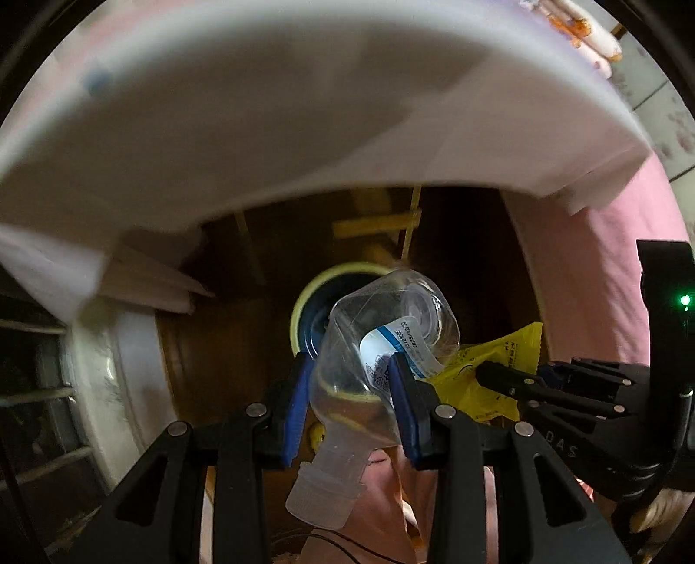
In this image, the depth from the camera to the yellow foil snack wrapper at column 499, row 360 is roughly 15 centimetres.
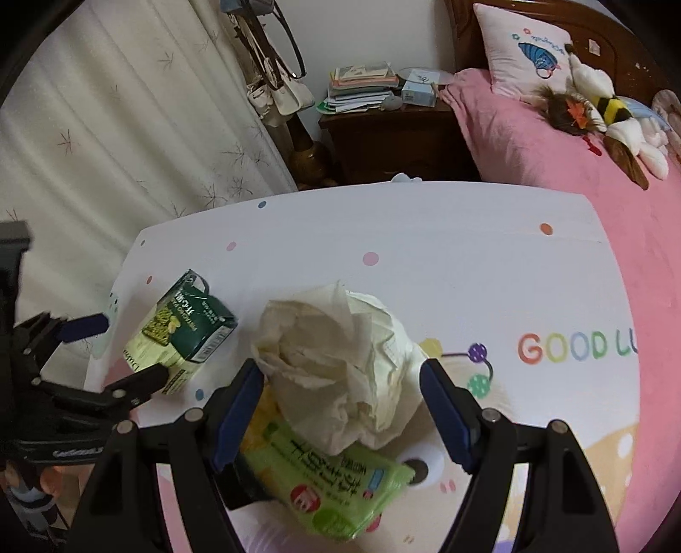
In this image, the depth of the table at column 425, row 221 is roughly 20 centimetres.
